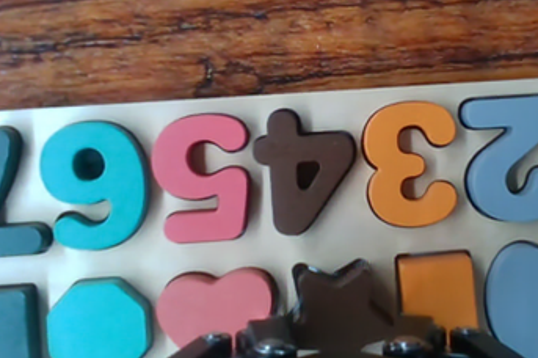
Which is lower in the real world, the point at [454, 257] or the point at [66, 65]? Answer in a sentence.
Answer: Of the point at [454, 257] and the point at [66, 65], the point at [66, 65] is lower.
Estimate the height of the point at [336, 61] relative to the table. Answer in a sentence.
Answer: Relative to the table, the height of the point at [336, 61] is 0 inches.
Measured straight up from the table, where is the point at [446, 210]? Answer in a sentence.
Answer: Relative to the table, the height of the point at [446, 210] is 1 inch.
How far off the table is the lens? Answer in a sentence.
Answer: The camera is 11 inches above the table.
